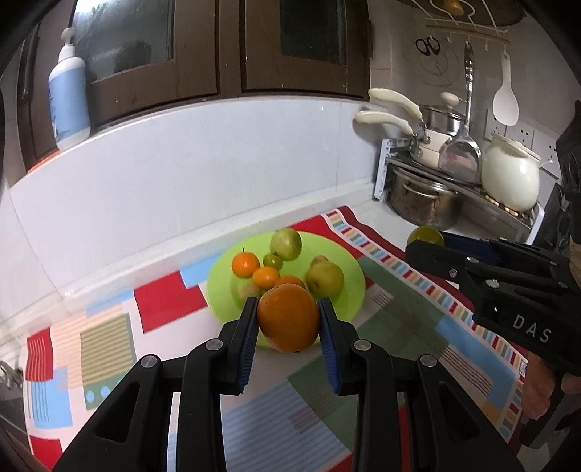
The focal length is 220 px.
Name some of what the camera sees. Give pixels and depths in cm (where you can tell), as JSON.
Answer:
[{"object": "colourful patterned mat", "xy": [417, 319], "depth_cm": 25.7}, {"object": "white pot", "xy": [510, 178]}, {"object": "green apple", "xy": [286, 243], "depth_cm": 33.1}, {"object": "pear-like fruit", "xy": [324, 279], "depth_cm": 26.7}, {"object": "green plate", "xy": [348, 269]}, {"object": "steel pot", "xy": [423, 204], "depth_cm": 41.2}]

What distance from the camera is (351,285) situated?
294mm

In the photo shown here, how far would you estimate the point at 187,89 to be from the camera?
0.263 metres

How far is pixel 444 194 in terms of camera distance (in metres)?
0.375

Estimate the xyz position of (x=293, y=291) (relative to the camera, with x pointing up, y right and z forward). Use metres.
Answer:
(-0.022, 0.002, 0.107)

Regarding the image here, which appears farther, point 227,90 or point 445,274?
point 227,90

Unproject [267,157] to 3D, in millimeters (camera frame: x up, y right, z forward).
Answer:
(145, -33, 344)

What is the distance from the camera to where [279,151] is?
0.351m

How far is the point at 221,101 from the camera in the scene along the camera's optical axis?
0.844 feet

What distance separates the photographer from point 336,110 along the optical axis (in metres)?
0.367

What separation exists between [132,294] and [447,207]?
0.623 metres

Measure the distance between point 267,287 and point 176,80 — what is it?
0.348 meters

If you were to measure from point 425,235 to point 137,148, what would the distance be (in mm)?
323

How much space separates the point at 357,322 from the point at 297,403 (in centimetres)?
12.6

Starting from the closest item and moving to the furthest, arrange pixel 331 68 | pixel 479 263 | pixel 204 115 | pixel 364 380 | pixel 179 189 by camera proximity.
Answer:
1. pixel 364 380
2. pixel 479 263
3. pixel 204 115
4. pixel 179 189
5. pixel 331 68

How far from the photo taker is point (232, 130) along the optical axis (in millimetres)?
286

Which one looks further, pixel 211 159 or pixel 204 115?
pixel 211 159

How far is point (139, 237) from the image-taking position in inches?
11.05
